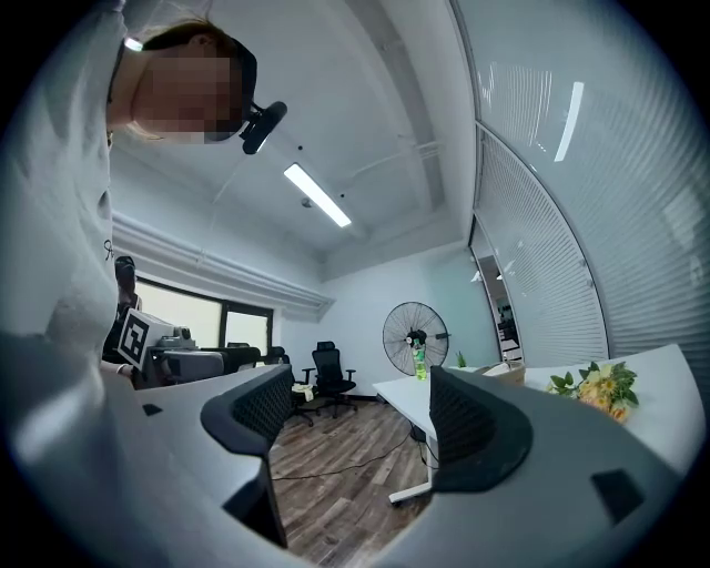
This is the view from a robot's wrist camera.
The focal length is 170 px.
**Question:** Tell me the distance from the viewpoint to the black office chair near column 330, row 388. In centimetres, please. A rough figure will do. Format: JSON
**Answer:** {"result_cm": 224}

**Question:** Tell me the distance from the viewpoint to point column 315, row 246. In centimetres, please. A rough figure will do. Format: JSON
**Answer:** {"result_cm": 378}

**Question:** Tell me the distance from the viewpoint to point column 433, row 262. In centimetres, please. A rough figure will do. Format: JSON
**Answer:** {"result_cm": 269}

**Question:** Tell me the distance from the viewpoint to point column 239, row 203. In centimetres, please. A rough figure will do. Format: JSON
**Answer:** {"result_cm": 233}

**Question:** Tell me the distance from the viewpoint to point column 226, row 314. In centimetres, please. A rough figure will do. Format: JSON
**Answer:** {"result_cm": 219}

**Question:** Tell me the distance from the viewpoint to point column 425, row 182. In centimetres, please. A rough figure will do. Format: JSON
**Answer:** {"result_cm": 237}

